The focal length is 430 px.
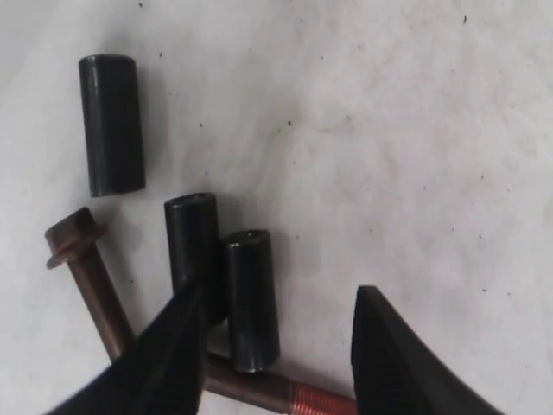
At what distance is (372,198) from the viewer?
5.64 inches

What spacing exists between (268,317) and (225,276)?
0.061 ft

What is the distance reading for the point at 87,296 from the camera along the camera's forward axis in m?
0.124

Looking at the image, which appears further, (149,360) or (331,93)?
(331,93)

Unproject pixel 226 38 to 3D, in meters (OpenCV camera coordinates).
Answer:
(-0.016, -0.047, 0.133)

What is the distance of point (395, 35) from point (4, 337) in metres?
0.163

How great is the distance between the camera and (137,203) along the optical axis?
13.9 centimetres

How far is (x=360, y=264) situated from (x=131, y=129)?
8.6cm

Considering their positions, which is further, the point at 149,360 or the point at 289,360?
the point at 289,360

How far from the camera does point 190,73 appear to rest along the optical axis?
0.134m

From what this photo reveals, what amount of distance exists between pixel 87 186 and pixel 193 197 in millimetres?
37

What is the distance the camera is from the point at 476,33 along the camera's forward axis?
13.9 cm

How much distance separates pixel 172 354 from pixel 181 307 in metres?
0.016

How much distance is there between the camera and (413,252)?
147 millimetres

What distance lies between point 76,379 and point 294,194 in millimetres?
97

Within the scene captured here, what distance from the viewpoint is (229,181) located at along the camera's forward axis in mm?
140

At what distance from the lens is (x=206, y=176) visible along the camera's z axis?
0.457 feet

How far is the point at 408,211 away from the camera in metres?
0.145

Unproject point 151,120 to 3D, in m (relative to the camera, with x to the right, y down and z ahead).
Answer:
(-0.040, -0.022, 0.135)

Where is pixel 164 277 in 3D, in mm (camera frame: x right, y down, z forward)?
(-38, 29, 144)

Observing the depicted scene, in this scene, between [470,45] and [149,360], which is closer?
[149,360]
